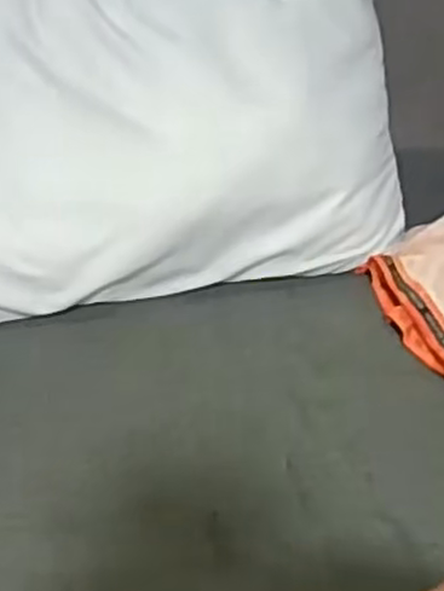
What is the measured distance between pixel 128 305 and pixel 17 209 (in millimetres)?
113

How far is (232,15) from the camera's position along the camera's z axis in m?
0.582

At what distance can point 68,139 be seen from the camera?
58.4 centimetres

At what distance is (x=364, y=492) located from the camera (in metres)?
0.505

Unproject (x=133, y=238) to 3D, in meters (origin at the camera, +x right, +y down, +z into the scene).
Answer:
(-0.066, -0.042, 0.597)

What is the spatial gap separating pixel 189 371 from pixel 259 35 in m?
0.241

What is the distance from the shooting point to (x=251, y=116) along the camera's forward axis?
58.8 centimetres

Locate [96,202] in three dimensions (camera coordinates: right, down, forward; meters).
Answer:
(-0.093, -0.068, 0.593)

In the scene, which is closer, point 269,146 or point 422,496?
point 422,496

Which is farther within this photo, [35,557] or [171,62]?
[171,62]

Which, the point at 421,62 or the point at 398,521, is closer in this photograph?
the point at 398,521

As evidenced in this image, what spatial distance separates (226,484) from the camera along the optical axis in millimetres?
506

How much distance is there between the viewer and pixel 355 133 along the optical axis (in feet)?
2.005

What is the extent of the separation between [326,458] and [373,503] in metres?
0.043

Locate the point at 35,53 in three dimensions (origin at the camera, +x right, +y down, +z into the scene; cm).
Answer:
(-13.3, -17.2, 57.2)

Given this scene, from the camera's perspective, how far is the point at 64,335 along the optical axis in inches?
23.37

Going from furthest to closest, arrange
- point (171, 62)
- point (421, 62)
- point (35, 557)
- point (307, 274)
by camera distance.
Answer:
point (421, 62)
point (307, 274)
point (171, 62)
point (35, 557)

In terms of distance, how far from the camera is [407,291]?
620mm

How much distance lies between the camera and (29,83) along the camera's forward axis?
1.878ft

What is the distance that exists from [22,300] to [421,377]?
0.287m

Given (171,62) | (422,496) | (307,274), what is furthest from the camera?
(307,274)

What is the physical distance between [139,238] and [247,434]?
6.51 inches

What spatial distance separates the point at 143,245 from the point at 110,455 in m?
0.164
